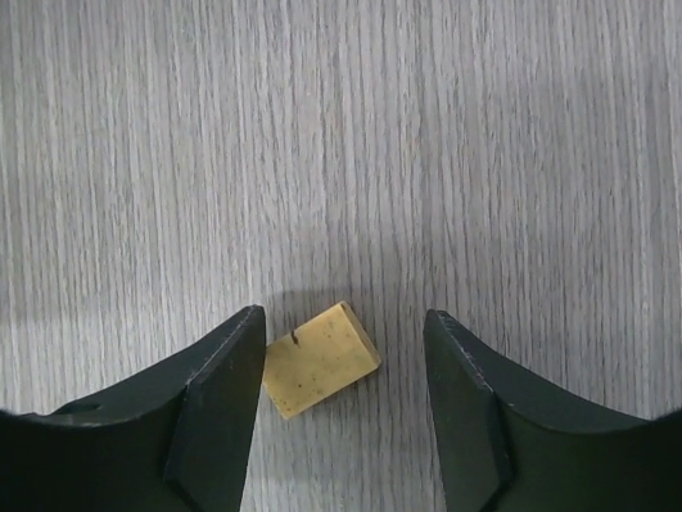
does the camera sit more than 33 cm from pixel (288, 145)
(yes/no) No
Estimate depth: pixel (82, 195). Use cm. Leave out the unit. 17.1
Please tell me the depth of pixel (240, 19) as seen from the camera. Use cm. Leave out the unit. 16.1
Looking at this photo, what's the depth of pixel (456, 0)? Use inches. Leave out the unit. 5.9
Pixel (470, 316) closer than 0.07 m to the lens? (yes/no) No
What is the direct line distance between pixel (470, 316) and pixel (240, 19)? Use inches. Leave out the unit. 4.6
